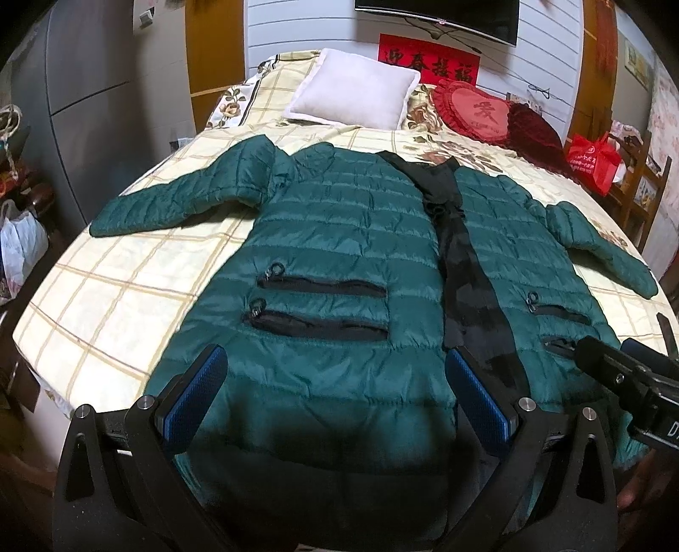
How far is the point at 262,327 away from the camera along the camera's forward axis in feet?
0.625

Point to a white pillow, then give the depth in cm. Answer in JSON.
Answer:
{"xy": [352, 100], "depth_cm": 71.8}

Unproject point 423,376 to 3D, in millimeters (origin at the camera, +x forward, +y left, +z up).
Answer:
(149, -55, -61)

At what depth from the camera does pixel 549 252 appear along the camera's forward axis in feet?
0.900

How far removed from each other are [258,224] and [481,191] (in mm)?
368

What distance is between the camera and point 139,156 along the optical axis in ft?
3.603

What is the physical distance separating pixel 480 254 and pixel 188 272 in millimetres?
333

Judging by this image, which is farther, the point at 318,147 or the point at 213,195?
the point at 318,147

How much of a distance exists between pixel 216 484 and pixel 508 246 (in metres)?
0.375

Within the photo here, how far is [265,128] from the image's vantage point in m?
0.696

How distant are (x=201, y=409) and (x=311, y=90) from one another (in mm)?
929

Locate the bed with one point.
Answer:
(106, 297)

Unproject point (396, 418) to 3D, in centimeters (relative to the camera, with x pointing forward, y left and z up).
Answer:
(13.5, -3.6, -8.2)

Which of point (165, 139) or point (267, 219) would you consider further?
point (165, 139)

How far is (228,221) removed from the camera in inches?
13.16

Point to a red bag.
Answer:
(594, 161)

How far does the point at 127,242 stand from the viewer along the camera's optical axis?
1.022 ft

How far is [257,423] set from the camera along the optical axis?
13.5 cm

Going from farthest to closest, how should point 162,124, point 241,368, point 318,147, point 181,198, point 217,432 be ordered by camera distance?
point 162,124 → point 318,147 → point 181,198 → point 241,368 → point 217,432

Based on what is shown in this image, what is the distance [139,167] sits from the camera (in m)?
1.117

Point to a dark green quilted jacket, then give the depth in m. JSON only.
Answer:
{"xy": [340, 238], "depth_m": 0.269}
